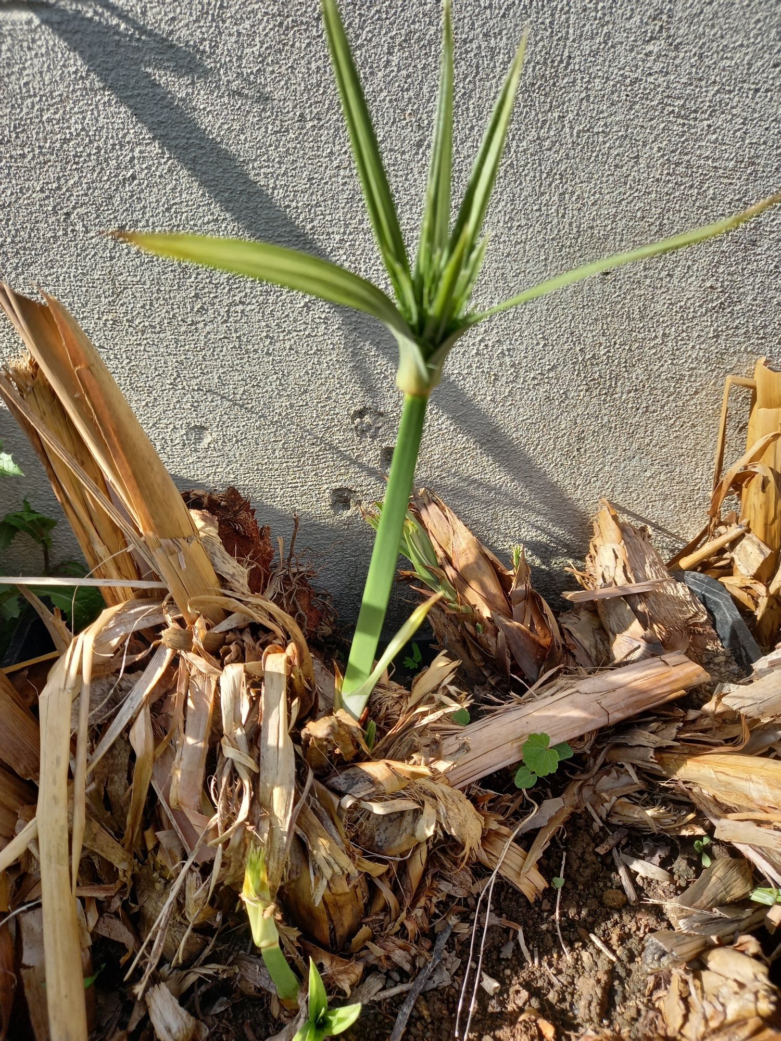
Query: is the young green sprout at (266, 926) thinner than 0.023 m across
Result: Yep.
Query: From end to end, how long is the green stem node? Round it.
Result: 0.15 m end to end.
